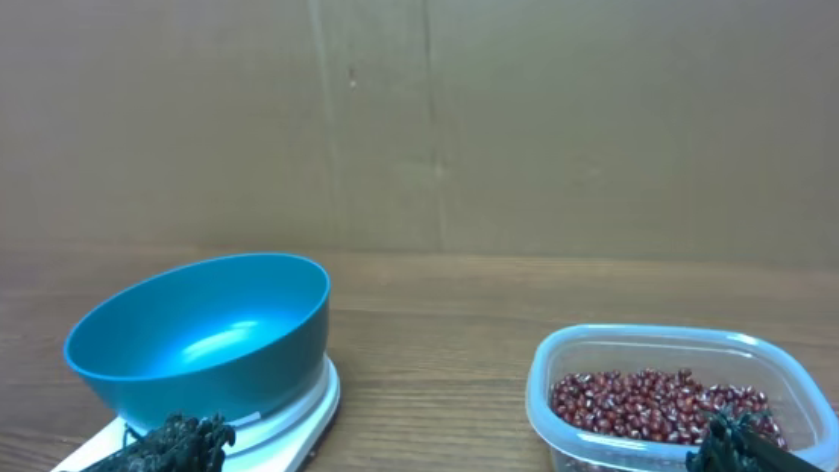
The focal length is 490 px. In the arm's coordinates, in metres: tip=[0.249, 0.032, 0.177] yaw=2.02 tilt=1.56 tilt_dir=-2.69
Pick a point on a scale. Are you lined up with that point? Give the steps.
Scale: pixel (276, 437)
Going straight down, the gripper lands: below the picture
Gap right in the picture ≈ -0.132 m
Gap up in the picture ≈ 0.175 m
Picture right, in the arm's axes = (cos(yaw), sin(yaw)) = (cos(2.02), sin(2.02)) = (-0.434, 0.901)
Picture up, in the arm's axes = (-sin(yaw), cos(yaw)) = (-0.901, -0.434)
Move = gap right × picture right + gap up × picture up = -0.132 × (-0.434, 0.901) + 0.175 × (-0.901, -0.434) = (-0.100, -0.195) m
New position = tip + move = (0.249, 0.032) + (-0.100, -0.195) = (0.149, -0.163) m
Distance to move = √((-0.100)² + (-0.195)²) = 0.219 m
Lined up (within 0.02 m)? 0.219 ≥ 0.02, so no
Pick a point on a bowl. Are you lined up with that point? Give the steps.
Bowl: pixel (199, 345)
Going straight down, the gripper lands: below the picture
Gap right in the picture ≈ -0.221 m
Gap up in the picture ≈ 0.260 m
Picture right, in the arm's axes = (cos(yaw), sin(yaw)) = (cos(2.02), sin(2.02)) = (-0.434, 0.901)
Picture up, in the arm's axes = (-sin(yaw), cos(yaw)) = (-0.901, -0.434)
Move = gap right × picture right + gap up × picture up = -0.221 × (-0.434, 0.901) + 0.260 × (-0.901, -0.434) = (-0.138, -0.312) m
New position = tip + move = (0.249, 0.032) + (-0.138, -0.312) = (0.111, -0.280) m
Distance to move = √((-0.138)² + (-0.312)²) = 0.341 m
Lined up (within 0.02 m)? 0.341 ≥ 0.02, so no
